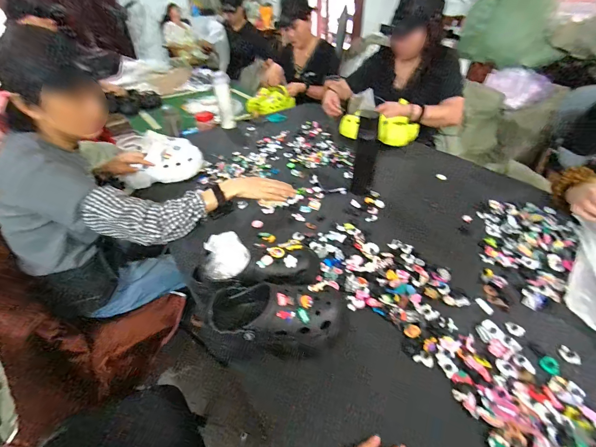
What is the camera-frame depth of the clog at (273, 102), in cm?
171.4
